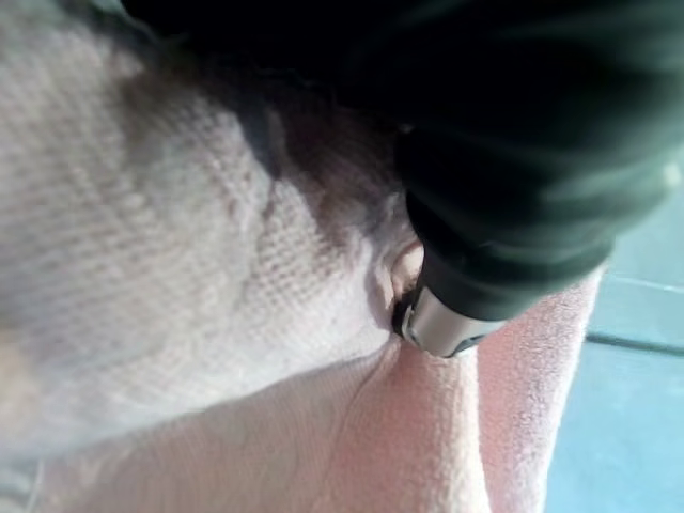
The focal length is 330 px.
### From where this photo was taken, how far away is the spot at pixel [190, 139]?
About 7.9 centimetres

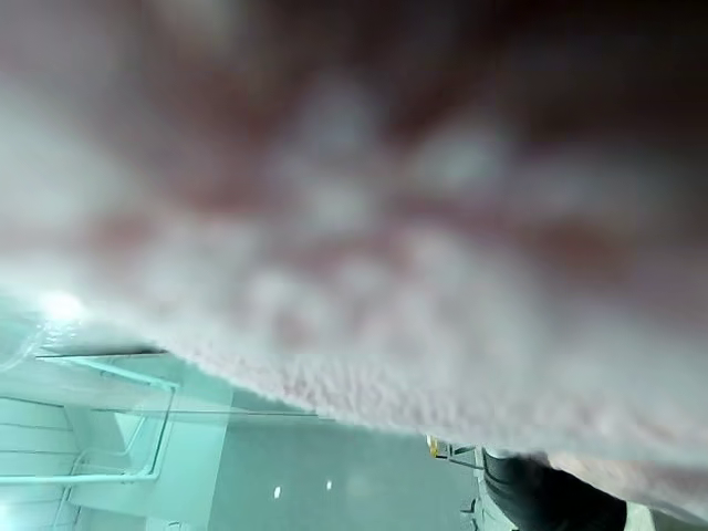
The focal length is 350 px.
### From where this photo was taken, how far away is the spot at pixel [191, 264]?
About 11.3 centimetres

